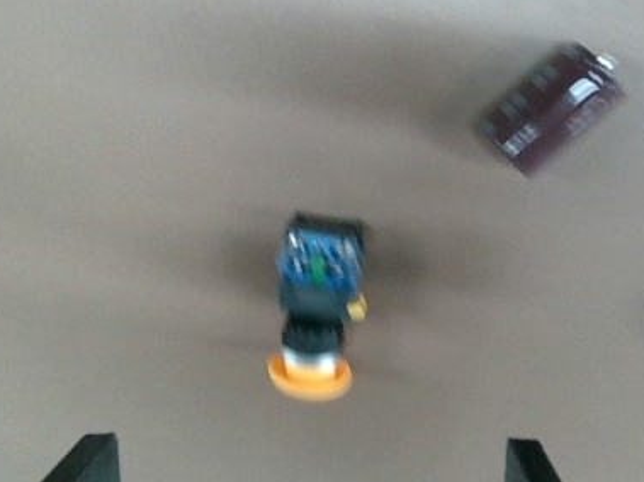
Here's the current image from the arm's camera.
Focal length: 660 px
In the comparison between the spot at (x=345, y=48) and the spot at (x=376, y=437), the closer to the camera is the spot at (x=345, y=48).
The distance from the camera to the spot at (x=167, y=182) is 31.4 cm.
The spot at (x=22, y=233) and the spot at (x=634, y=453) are 32.8 cm apart.
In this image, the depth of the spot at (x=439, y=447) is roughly 34.5 cm.
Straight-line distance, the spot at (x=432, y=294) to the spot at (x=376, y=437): 8.7 cm.
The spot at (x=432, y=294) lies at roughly 31.5 cm from the camera.
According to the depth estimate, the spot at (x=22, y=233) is 33.5 cm from the camera.
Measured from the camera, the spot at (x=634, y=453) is 33.0 cm away.
